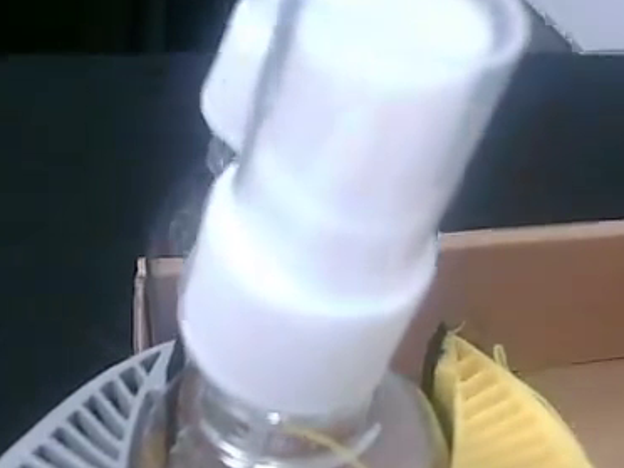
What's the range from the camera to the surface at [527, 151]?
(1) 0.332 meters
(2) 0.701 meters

1

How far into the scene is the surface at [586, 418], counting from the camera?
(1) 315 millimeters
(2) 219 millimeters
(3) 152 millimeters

2

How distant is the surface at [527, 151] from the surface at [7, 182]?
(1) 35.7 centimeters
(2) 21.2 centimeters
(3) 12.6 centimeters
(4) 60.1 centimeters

2

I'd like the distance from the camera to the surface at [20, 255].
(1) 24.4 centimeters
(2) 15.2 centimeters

1

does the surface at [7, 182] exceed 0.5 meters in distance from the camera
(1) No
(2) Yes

1

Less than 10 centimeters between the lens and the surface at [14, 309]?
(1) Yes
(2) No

2

